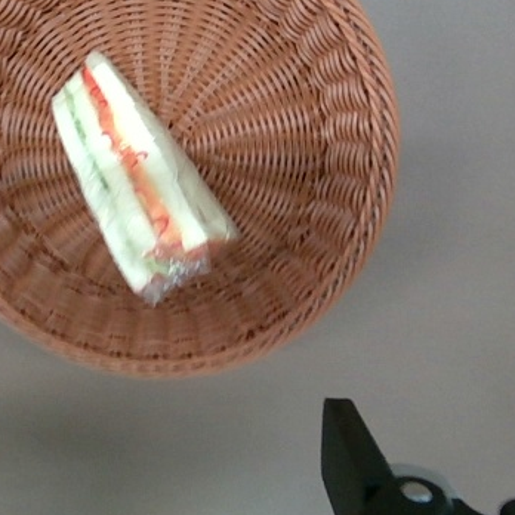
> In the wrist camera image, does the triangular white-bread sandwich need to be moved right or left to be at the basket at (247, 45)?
right
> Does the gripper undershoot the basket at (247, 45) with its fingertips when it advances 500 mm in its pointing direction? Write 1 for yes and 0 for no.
0
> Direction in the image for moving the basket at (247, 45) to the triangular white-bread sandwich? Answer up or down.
down
